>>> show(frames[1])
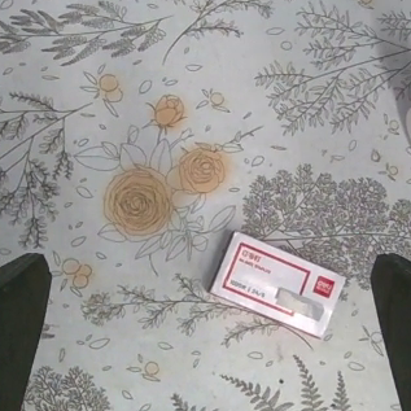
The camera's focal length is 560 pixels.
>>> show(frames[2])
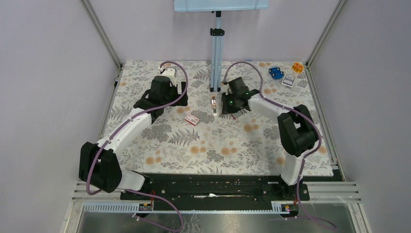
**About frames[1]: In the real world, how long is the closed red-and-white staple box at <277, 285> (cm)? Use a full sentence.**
From one end to the other, the closed red-and-white staple box at <277, 285> is roughly 6.9 cm.

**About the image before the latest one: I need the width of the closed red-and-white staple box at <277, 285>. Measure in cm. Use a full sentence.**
From the image, the width of the closed red-and-white staple box at <277, 285> is estimated at 3.8 cm.

